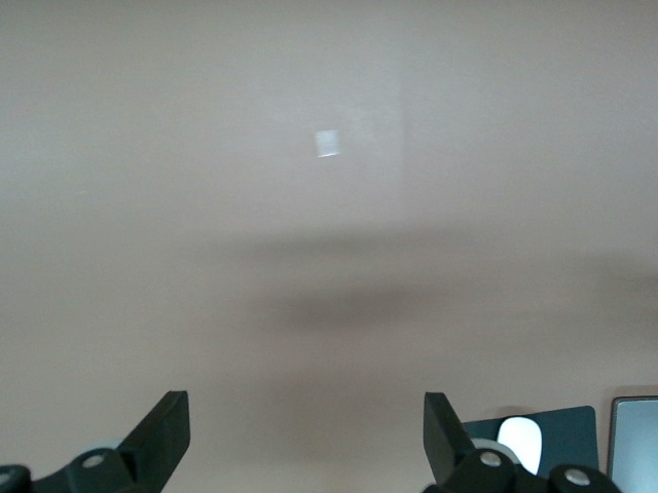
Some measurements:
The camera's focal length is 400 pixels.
[request] Find the true width of the mouse. (in cm) No need to be exact.
[reply] 7 centimetres
